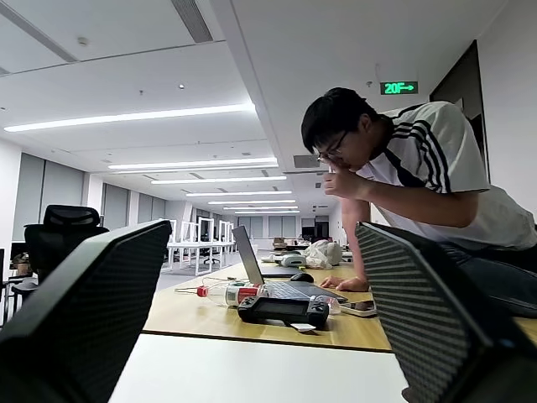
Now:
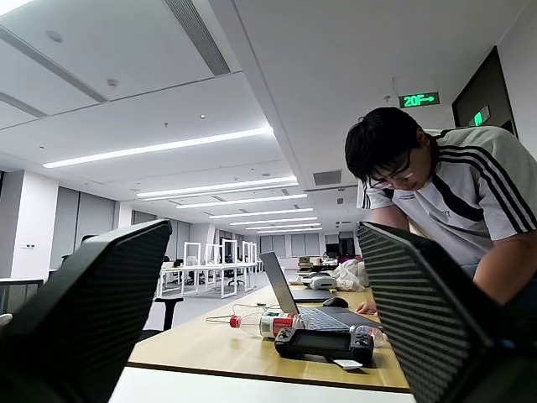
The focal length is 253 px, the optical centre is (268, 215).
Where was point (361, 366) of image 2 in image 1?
[314, 328]
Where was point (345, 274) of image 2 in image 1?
[315, 253]
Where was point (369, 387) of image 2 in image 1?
[318, 345]
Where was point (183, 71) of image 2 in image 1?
[161, 35]
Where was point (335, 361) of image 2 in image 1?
[291, 325]
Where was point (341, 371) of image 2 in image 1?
[296, 333]
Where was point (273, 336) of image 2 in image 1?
[238, 304]
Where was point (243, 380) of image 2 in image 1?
[204, 340]
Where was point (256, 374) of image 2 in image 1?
[217, 335]
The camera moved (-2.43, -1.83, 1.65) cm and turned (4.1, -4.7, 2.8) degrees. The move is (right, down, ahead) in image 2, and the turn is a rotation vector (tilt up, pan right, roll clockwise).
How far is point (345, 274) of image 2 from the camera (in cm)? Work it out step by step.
Match in image 1: (315, 253)
Lens distortion: small
Without the rotation = (315, 253) rotated by (-4.1, 4.7, -2.8) degrees = (340, 270)
Shift in x = 340 − 345 = -5 px, too small to triangulate
Estimated depth ≈ 163.9 cm
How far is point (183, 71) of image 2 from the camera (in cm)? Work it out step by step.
Match in image 1: (161, 35)
Lens distortion: small
Without the rotation = (161, 35) rotated by (-4.1, 4.7, -2.8) degrees = (181, 70)
Shift in x = 181 − 183 = -2 px, too small to triangulate
Estimated depth ≈ 240.8 cm
